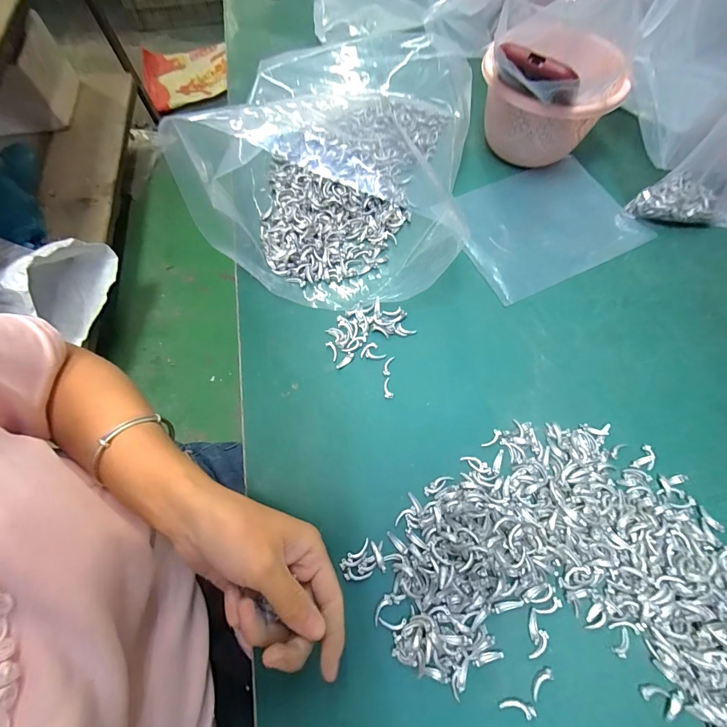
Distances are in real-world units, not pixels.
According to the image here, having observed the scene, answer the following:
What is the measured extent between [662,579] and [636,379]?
6.40 inches

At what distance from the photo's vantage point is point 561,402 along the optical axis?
32.1 centimetres

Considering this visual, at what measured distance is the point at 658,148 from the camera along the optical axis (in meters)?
0.377

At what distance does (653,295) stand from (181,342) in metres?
1.206

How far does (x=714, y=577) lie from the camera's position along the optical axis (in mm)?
260

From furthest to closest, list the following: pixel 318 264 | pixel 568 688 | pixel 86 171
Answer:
pixel 86 171
pixel 318 264
pixel 568 688

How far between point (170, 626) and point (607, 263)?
1.680 ft

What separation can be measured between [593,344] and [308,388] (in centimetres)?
27.6

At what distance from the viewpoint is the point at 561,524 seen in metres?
0.272

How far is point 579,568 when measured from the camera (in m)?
0.262

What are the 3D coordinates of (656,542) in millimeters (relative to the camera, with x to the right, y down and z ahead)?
(219, 134, 268)

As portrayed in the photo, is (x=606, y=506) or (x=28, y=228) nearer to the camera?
(x=606, y=506)

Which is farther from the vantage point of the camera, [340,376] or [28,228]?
[28,228]

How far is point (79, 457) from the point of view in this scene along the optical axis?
0.859ft

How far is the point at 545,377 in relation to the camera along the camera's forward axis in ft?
1.087

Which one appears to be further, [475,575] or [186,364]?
[186,364]

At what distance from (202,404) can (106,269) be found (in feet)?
1.519

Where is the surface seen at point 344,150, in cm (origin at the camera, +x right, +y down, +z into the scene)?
(-2.1, -24.2, 40.7)

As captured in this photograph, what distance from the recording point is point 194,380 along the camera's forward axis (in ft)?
3.706

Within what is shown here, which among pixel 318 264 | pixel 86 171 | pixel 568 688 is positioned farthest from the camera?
pixel 86 171

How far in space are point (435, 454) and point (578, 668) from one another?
167 mm

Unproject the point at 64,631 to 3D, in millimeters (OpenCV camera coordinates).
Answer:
(-141, 126, 169)

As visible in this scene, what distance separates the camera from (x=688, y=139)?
1.279 ft
